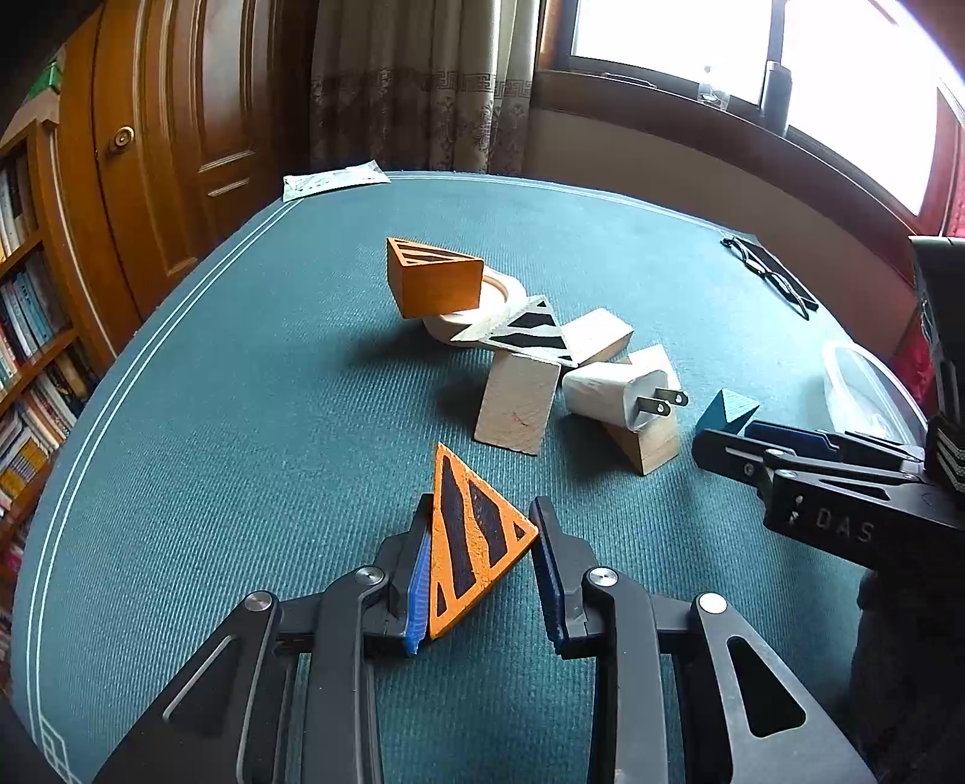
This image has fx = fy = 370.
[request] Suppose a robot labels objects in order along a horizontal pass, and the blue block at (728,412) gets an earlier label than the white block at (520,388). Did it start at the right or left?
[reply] Right.
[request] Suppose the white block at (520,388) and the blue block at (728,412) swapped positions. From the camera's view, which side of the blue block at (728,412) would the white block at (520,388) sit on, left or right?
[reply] Right.
